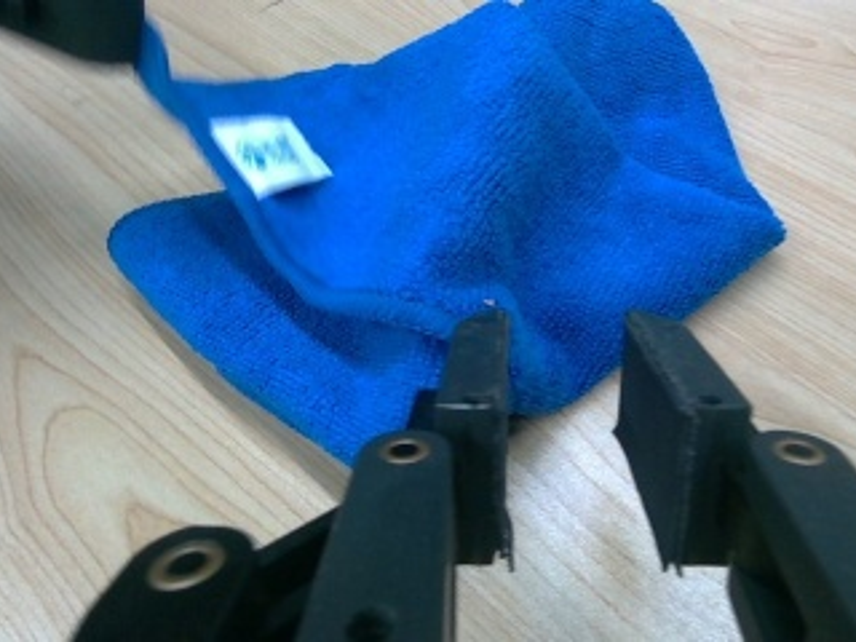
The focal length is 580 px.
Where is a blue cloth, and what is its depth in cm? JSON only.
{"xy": [640, 228], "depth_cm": 16.9}
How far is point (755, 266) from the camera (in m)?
0.175
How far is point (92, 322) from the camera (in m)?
0.180
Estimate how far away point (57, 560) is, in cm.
14.0
